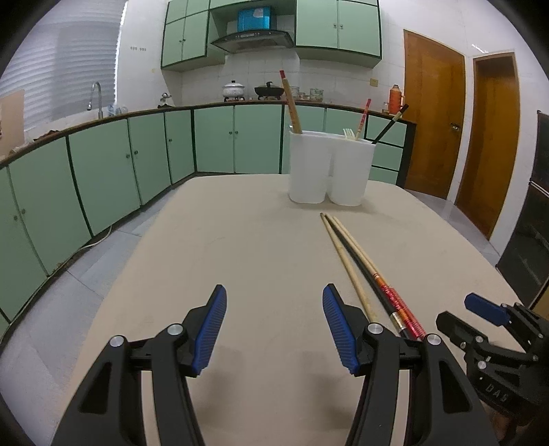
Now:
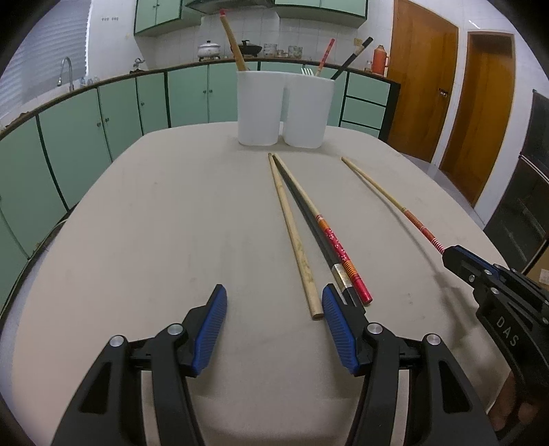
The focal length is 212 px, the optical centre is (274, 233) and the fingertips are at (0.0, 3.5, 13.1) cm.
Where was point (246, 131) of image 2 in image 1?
[298, 189]
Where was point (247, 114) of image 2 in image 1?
[300, 173]
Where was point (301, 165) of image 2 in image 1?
[349, 224]
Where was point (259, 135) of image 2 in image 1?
[309, 194]
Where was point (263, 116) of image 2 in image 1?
[313, 177]
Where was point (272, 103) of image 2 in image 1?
[322, 166]
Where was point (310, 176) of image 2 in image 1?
[360, 237]
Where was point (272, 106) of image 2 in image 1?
[321, 168]
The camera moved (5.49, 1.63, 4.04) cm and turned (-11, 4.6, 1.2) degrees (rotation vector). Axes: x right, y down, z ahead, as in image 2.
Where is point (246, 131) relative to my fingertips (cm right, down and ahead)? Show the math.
Match in image 1: (298, 189)
Lens distortion: too large to triangulate
Depth by eye ≈ 30.2 cm
Right of the camera ≈ -4.4 cm
Down from the camera ≈ -16.1 cm
Offset = (right, down, depth) - fingertips = (-4.4, -16.1, 30.2) - (0.0, 3.5, 13.1) = (-4.4, -19.6, 17.1) cm
Would closing now pinch that exact spot? no
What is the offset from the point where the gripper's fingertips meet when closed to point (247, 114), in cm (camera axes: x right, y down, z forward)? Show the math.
Match in image 1: (300, 173)
Lens distortion: too large to triangulate
Depth by eye ≈ 28.1 cm
Right of the camera ≈ -4.1 cm
Down from the camera ≈ -18.1 cm
Offset = (right, down, depth) - fingertips = (-4.1, -18.1, 28.1) - (0.0, 3.5, 13.1) = (-4.1, -21.6, 15.0) cm
Would closing now pinch that exact spot? no
